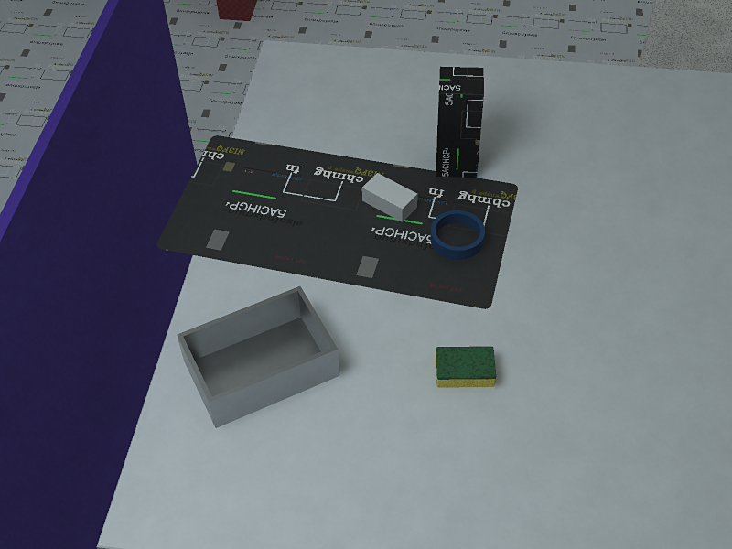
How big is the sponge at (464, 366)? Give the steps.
True span ≈ 8.9 cm
Opposite edges: (435, 367), (494, 366)
Span in the image = √((494 − 435)² + (367 − 366)²) = 59 px
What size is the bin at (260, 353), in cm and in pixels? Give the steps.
True span ≈ 21.1 cm
Opposite edges: (194, 382), (324, 327)
Span in the image = √((324 − 194)² + (382 − 327)²) = 141 px
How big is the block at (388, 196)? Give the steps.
True span ≈ 9.7 cm
Opposite edges: (365, 184), (413, 210)
Span in the image = √((413 − 365)² + (210 − 184)²) = 55 px
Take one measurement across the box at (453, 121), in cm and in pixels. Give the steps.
True span ≈ 7.3 cm
Opposite edges: (437, 121), (480, 122)
Span in the image = √((480 − 437)² + (122 − 121)²) = 43 px
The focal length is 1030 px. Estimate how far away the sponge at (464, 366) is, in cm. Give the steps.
Distance = focal length × true span ÷ span in the image = 1030 × 8.9 ÷ 59 = 155.4 cm
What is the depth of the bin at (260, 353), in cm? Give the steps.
Distance = focal length × true span ÷ span in the image = 1030 × 21.1 ÷ 141 = 154.1 cm
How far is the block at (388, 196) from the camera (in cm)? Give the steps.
Distance = focal length × true span ÷ span in the image = 1030 × 9.7 ÷ 55 = 181.7 cm
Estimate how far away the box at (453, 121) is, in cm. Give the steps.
Distance = focal length × true span ÷ span in the image = 1030 × 7.3 ÷ 43 = 174.9 cm
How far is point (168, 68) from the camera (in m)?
2.175
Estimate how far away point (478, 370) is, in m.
1.554
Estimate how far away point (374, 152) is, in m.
1.904
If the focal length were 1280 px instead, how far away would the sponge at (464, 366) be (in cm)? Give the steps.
Distance = focal length × true span ÷ span in the image = 1280 × 8.9 ÷ 59 = 193.1 cm
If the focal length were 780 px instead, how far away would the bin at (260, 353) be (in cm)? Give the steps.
Distance = focal length × true span ÷ span in the image = 780 × 21.1 ÷ 141 = 116.7 cm
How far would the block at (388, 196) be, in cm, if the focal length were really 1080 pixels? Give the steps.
Distance = focal length × true span ÷ span in the image = 1080 × 9.7 ÷ 55 = 190.5 cm
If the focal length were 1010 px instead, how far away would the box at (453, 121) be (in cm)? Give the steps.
Distance = focal length × true span ÷ span in the image = 1010 × 7.3 ÷ 43 = 171.5 cm
